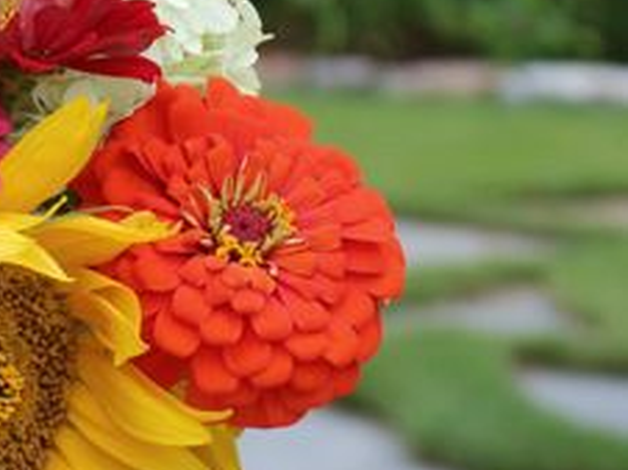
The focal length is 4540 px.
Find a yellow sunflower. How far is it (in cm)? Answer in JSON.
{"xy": [12, 424], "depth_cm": 124.9}
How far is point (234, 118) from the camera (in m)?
1.283
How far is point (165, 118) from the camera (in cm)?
128.4
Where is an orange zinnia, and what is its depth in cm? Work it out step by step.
Pixel: (248, 251)
Edge pixels: (162, 87), (326, 401)
Size in pixels = √((326 - 162)² + (401 - 87)²) = 354 px
Real size ≈ 9.7 cm
Distance = focal length · real size / size in pixels = 4540 · 9.7 / 354 = 124.4 cm
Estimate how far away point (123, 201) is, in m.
1.259
